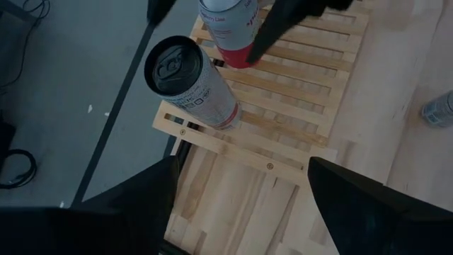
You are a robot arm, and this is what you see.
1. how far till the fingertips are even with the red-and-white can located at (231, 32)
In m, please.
approximately 0.178 m
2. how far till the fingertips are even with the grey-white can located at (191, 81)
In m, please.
approximately 0.092 m
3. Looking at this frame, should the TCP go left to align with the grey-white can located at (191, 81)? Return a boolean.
true
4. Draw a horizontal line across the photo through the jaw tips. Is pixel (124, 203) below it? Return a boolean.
true
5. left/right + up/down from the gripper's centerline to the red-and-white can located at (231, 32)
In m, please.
0.007 m left, 0.071 m up
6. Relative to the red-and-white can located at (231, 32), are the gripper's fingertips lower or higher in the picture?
lower
